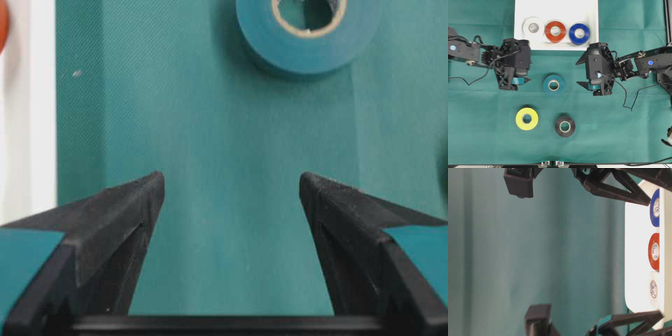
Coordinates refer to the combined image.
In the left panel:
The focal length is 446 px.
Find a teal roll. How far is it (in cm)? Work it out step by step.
Position in the image: (308, 42)
Opposite edges: (244, 38), (371, 38)
Span in pixels = 371 - 244 = 127 px
Physical span ~ 6.2 cm
Depth = focal length * physical span / span in pixels = 446 * 6.2 / 127 = 21.8 cm
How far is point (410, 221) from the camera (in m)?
0.10
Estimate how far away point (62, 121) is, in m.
0.23
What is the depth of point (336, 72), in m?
0.23
